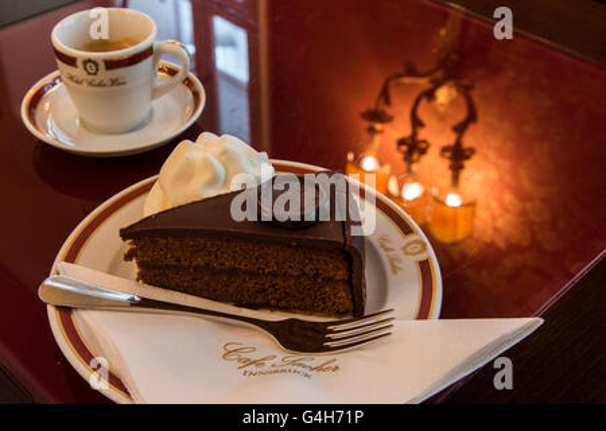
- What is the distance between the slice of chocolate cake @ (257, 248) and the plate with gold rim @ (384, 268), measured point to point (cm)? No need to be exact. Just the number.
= 6
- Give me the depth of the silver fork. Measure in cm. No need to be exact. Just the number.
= 45
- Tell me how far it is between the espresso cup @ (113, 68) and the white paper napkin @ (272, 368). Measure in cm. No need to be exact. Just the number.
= 21
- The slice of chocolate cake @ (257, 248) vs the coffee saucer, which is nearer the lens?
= slice of chocolate cake
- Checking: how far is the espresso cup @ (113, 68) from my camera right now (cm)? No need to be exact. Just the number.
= 53
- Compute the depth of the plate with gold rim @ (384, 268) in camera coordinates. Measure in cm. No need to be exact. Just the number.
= 47
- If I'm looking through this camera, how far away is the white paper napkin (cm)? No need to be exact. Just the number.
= 42
